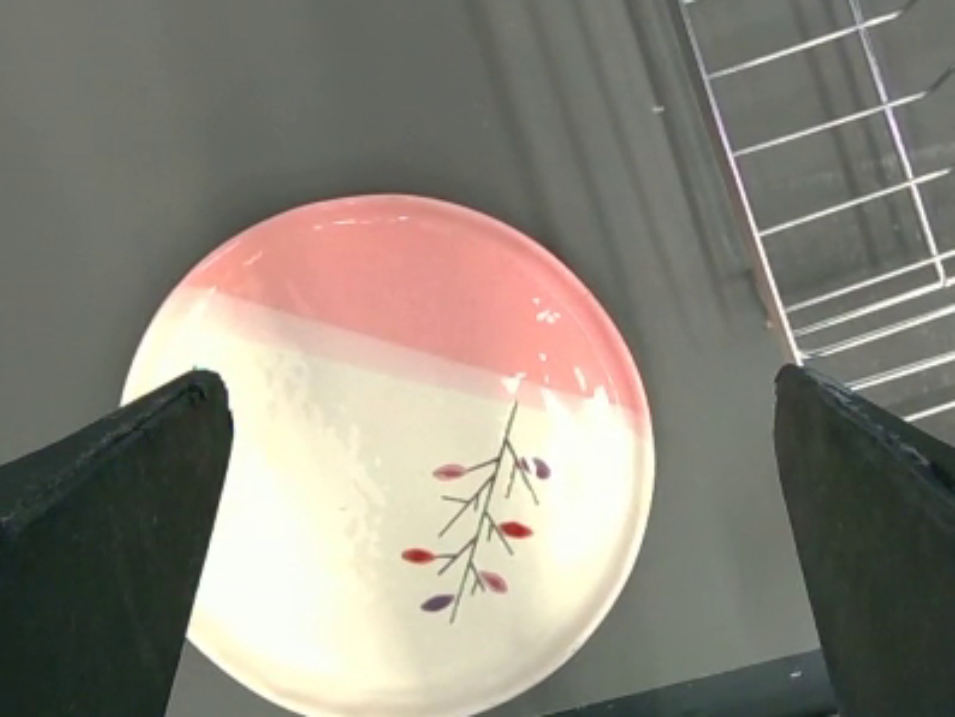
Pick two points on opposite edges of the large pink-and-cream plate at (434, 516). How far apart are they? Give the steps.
Physical span ≈ 20.9 cm
Edges: (333, 201), (471, 712)
Span in the image = sqrt((471 - 333)^2 + (712 - 201)^2) = 529 px
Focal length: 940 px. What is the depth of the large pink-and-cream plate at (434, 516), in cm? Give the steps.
Distance from the camera = focal length * physical span / span in the image = 940 * 20.9 / 529 = 37.1 cm
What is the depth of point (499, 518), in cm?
37.0
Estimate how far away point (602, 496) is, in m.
0.37
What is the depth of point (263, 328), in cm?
36.9
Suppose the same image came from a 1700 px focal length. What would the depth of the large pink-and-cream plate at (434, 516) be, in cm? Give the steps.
Distance from the camera = focal length * physical span / span in the image = 1700 * 20.9 / 529 = 67.2 cm
